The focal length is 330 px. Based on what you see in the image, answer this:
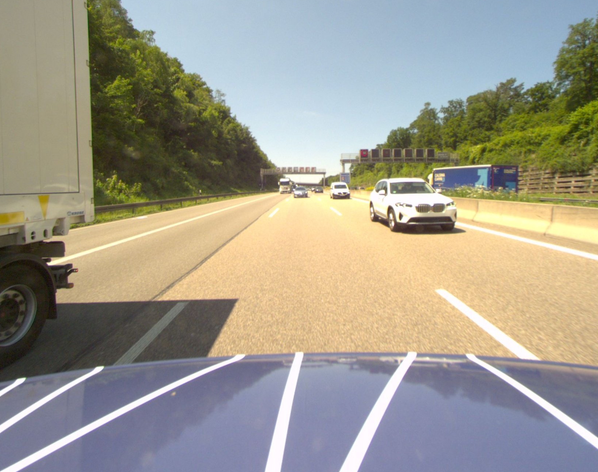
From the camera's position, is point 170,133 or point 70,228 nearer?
point 70,228

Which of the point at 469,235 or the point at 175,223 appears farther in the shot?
the point at 175,223

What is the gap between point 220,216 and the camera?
18.3 meters

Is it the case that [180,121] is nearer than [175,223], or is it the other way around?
[175,223]

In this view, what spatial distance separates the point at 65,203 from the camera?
12.0 ft

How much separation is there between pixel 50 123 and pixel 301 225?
10591mm

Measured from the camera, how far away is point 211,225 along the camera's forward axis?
47.7ft

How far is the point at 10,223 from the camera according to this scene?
2.98 metres

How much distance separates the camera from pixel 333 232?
36.8 ft

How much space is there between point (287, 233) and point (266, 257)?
3.41 m

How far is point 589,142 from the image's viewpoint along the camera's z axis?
34.4 meters

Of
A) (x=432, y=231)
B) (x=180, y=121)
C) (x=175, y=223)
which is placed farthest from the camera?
(x=180, y=121)

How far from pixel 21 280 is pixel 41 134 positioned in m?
1.45

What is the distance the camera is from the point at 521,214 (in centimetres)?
991

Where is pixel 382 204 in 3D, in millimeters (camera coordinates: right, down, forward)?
(2883, -1119, 11512)

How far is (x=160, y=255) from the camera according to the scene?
28.1 feet

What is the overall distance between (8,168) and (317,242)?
7239 mm

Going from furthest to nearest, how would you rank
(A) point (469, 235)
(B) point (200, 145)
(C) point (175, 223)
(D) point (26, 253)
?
(B) point (200, 145), (C) point (175, 223), (A) point (469, 235), (D) point (26, 253)

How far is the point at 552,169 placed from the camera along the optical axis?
38.5 meters

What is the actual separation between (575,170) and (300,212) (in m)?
34.3

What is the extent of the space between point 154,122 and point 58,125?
56581mm

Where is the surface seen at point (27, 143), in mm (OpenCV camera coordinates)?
(-2586, -883, 3081)

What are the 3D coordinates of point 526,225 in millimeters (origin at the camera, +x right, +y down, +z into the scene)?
(6515, -327, 9610)
